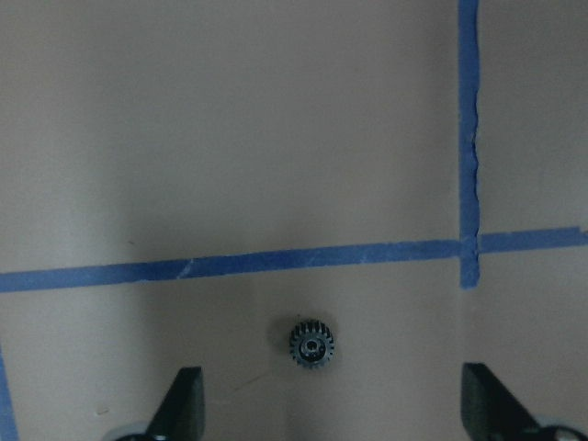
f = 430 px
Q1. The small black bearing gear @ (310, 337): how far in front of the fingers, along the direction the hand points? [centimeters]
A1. The small black bearing gear @ (310, 337): 3.3 cm.

